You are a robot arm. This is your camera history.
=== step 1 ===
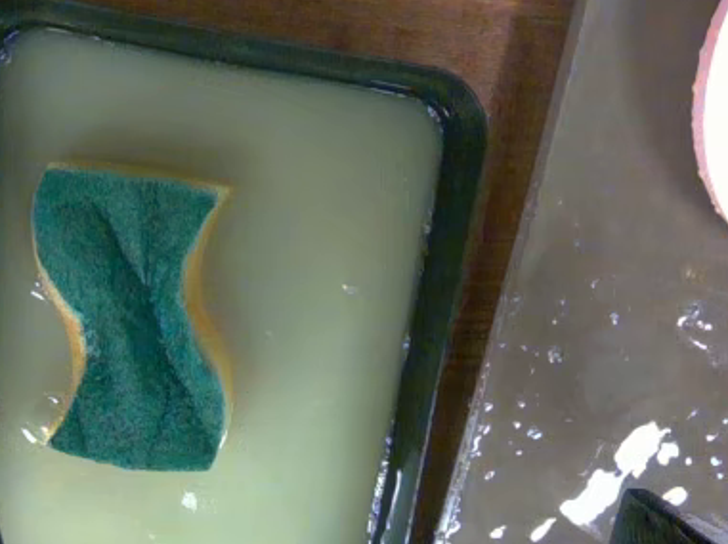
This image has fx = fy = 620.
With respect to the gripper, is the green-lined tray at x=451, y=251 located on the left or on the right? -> right
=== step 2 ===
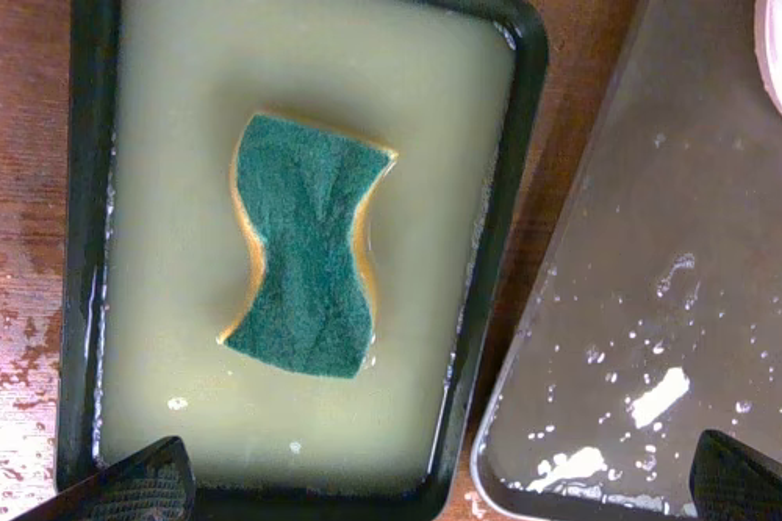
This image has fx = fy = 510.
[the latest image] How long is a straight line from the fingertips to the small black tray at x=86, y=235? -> 8.1 inches
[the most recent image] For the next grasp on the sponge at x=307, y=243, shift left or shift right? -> left
